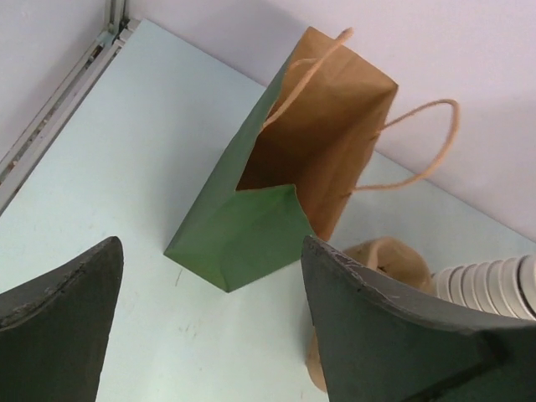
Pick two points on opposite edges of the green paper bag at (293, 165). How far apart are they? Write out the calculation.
Actual span ≈ 33.3 cm
Opposite edges: (221, 288), (359, 56)
Span in the image = √((359 - 221)² + (288 - 56)²) = 270 px
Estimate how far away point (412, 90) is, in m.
0.566
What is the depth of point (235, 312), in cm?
51.3
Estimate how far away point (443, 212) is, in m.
0.707
